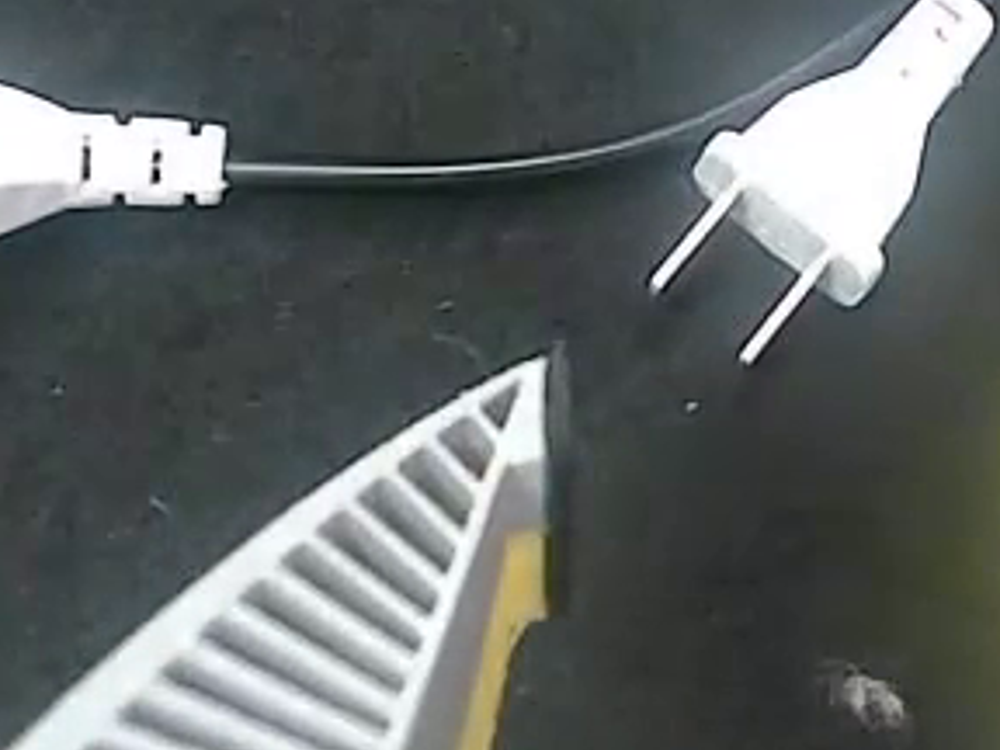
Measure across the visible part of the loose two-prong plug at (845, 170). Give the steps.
Physical span ≈ 2.1 cm
Endpoints: (748, 126), (912, 201)
Span in pixels = √((912 - 748)² + (201 - 126)²) = 180 px
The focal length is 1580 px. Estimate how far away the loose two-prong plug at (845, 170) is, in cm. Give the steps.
Distance from the camera = focal length · physical span / span in pixels = 1580 · 2.1 / 180 = 18.4 cm
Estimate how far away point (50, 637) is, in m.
0.159
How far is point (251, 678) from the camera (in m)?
0.092
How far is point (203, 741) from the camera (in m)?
0.087
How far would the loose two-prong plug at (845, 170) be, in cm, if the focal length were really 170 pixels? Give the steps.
Distance from the camera = focal length · physical span / span in pixels = 170 · 2.1 / 180 = 2.0 cm
